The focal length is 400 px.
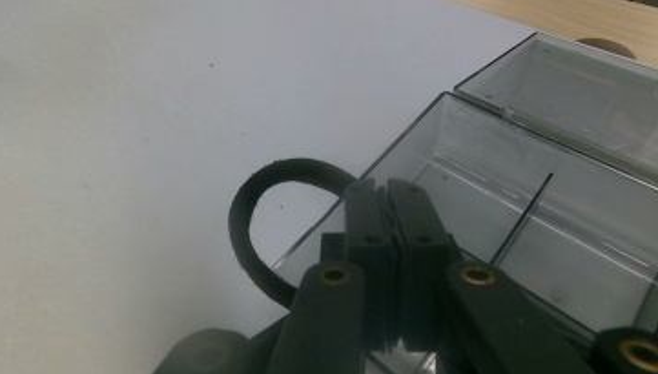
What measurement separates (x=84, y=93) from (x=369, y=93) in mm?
217

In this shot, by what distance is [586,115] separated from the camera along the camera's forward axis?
0.225 metres

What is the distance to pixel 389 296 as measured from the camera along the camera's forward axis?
79mm

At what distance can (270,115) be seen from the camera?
26.4cm

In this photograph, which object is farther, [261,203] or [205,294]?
[261,203]

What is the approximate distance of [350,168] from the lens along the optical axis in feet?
0.752

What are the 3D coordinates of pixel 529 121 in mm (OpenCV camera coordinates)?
(92, -30, 177)

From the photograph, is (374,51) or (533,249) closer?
(533,249)

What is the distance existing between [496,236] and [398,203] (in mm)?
121

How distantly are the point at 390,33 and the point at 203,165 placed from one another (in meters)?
0.168

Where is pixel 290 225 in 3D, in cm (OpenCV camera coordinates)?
(-2.0, 2.0, 21.2)

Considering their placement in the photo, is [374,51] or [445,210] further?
[374,51]

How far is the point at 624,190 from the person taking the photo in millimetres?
163

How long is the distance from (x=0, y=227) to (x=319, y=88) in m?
0.212

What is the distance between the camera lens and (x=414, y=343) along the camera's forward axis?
0.078 metres

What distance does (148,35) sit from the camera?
1.131ft

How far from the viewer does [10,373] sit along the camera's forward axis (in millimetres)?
189

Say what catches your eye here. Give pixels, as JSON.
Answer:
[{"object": "black ring", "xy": [257, 219]}]
